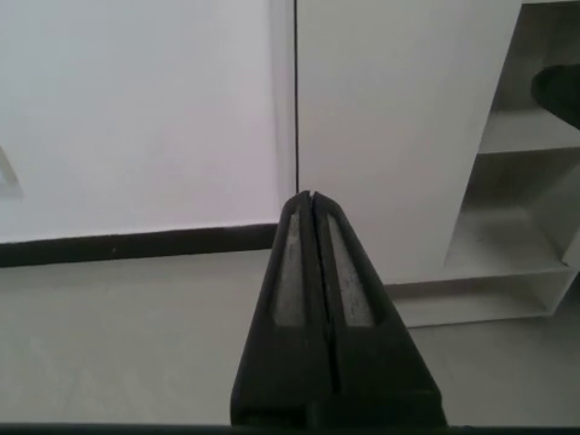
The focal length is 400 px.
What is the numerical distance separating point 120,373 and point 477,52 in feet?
2.106

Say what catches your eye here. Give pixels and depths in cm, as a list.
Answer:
- grey floor (111, 338): 63.9 cm

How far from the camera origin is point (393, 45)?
0.380 meters

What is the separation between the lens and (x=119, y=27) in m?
0.549

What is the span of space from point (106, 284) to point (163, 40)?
1.437 feet

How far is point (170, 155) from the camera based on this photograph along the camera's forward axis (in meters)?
0.655

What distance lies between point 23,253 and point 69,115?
11.68 inches

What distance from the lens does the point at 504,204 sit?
71.8cm

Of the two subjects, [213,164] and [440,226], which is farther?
[213,164]

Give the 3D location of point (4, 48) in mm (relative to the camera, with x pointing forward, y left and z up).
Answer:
(546, 409, 241)

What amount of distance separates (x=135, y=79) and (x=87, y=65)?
7.0cm

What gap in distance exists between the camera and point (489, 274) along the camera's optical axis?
615 mm

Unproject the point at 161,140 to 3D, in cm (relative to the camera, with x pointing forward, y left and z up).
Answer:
(64.0, 21.2, 12.6)

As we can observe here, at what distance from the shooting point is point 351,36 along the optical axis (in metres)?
0.370

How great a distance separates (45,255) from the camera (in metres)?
0.721

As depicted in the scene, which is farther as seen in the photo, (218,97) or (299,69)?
(218,97)

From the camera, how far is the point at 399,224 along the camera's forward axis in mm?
518

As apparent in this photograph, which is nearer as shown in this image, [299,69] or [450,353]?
[299,69]
